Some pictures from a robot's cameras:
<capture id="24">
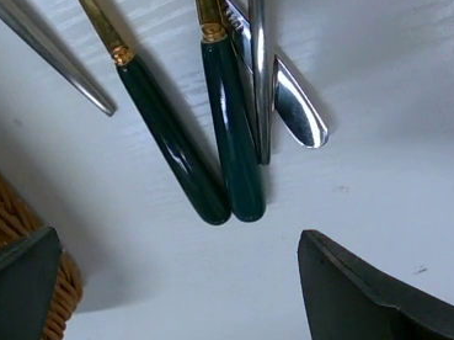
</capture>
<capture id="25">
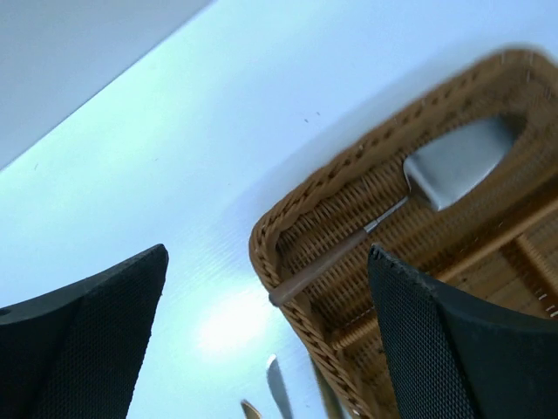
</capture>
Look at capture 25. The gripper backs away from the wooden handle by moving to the left.
